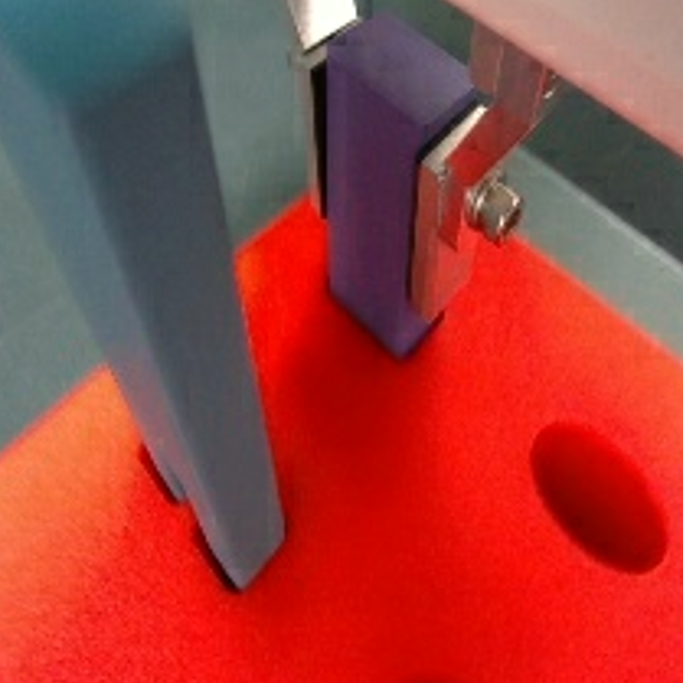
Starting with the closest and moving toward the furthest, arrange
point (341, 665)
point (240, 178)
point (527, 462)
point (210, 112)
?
point (341, 665) → point (527, 462) → point (240, 178) → point (210, 112)

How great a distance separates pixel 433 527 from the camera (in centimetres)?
12.9

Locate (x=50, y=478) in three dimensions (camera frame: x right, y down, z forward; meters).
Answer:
(-0.078, 0.028, 0.139)

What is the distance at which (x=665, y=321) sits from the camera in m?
0.224

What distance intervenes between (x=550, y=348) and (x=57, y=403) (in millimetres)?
188

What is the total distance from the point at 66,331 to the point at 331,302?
0.132m

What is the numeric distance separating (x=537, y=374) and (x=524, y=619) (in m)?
0.055

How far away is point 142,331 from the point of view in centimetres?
6.6

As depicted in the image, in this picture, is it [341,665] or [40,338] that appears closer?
[341,665]

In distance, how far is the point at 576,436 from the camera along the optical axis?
148mm

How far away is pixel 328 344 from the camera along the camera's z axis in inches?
6.17

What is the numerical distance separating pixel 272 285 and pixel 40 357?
0.392ft

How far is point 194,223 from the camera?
60mm

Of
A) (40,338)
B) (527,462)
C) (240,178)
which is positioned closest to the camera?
(527,462)

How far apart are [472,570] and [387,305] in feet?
0.203

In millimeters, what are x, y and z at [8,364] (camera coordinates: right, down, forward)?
(-140, 7, 219)

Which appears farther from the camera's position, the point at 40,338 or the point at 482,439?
the point at 40,338

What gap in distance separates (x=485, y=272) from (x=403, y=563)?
0.080 meters

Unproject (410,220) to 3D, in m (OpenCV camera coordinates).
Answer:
(0.018, -0.024, 0.132)

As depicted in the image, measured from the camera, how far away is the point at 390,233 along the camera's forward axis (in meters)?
0.140

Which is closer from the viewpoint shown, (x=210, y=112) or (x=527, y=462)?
(x=527, y=462)

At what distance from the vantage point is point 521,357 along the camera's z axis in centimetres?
15.3

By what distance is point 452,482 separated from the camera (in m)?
0.135
